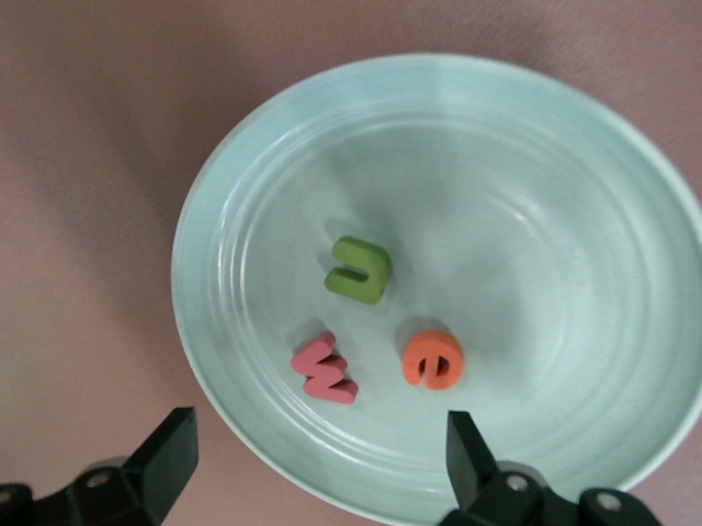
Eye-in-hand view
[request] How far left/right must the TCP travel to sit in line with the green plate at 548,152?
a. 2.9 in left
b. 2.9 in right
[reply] b
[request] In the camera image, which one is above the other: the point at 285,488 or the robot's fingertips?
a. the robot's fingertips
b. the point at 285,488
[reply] a
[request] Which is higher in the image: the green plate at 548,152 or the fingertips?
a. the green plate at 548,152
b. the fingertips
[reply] a
